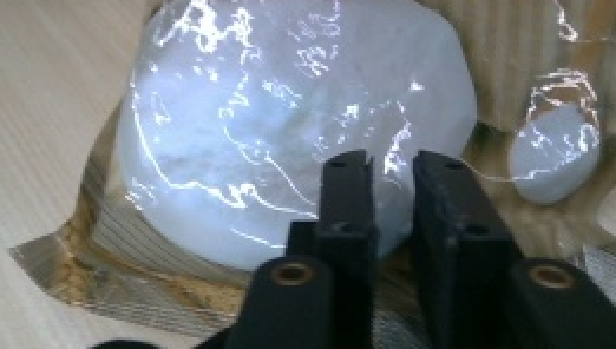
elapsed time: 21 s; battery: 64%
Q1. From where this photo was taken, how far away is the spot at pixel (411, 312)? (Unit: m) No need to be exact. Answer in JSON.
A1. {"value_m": 0.10}

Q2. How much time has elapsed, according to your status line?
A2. The elapsed time is 21 seconds.

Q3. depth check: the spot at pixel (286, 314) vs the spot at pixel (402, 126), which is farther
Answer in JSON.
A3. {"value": "spot at pixel (402, 126)"}

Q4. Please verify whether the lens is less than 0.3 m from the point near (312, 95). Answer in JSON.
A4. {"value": true}

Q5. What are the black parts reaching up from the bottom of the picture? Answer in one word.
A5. Gripper

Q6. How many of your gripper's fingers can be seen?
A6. Two fingers

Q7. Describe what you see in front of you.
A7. A package with shiny clear plastic wrap lies on a light surface with a wood-like look, holding a large, smooth, whitish rounded item and a smaller pale oval one beside it. The packaging around them is brownish with fine stripes. Two black gripper fingers reach in from the bottom of the view.

